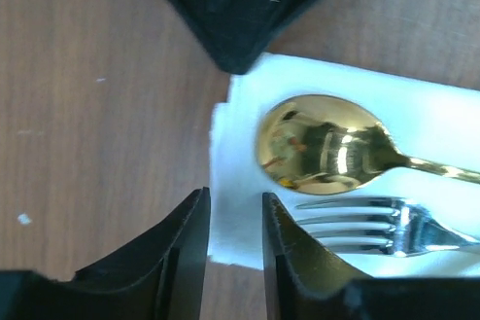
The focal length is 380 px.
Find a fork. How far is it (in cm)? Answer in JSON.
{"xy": [399, 229], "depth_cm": 15.4}
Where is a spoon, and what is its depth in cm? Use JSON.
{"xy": [322, 146], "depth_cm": 14.2}
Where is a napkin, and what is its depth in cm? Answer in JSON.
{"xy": [479, 131], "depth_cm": 14.0}
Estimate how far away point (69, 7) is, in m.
0.164
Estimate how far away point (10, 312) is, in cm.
3.2
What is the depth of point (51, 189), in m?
0.189
